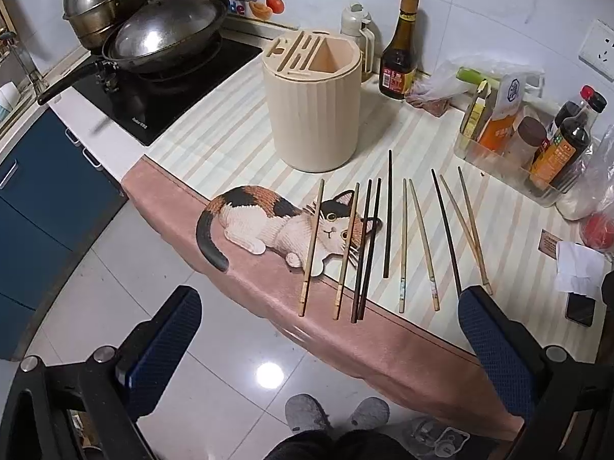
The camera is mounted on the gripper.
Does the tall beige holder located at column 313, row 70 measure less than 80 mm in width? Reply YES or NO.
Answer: NO.
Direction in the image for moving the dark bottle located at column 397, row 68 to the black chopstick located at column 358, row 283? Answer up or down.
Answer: Down.
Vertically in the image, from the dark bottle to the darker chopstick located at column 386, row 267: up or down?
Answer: Down.
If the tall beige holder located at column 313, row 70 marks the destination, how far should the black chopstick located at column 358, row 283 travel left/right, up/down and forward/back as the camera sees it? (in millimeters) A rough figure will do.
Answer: 66 mm left / 312 mm up / 27 mm back.
